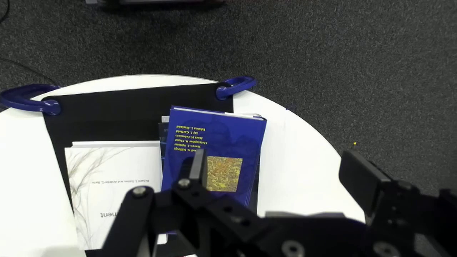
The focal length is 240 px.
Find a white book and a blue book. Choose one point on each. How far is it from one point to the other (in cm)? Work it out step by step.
White book: pixel (111, 167), depth ~ 48.6 cm
Blue book: pixel (224, 133), depth ~ 45.8 cm
Difference across the image ~ 23.4 cm
Depth difference = 48.6 - 45.8 = 2.8 cm
Total distance = sqrt(difference across the image**2 + depth difference**2) = sqrt(23.4**2 + 2.8**2) = 23.6 cm
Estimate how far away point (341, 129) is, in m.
1.442
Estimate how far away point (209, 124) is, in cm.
44.8
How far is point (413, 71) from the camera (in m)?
1.418
